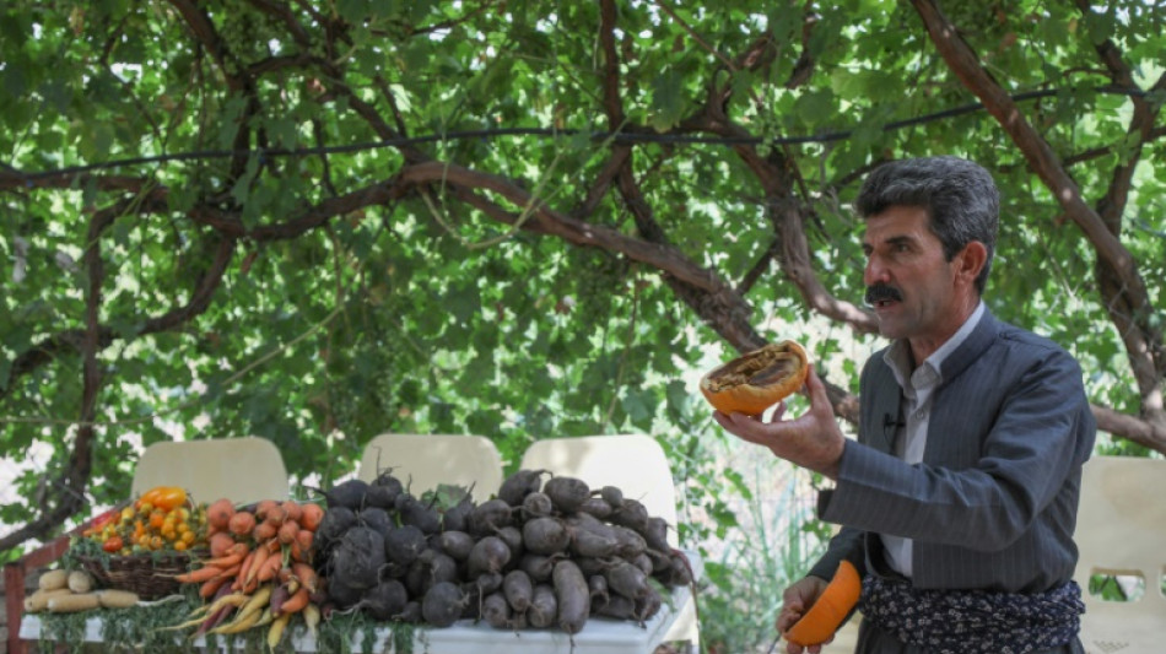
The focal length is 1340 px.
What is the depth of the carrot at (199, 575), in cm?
269.7
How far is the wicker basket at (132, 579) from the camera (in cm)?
274.4
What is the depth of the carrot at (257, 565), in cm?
265.2
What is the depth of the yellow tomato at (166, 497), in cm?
292.8
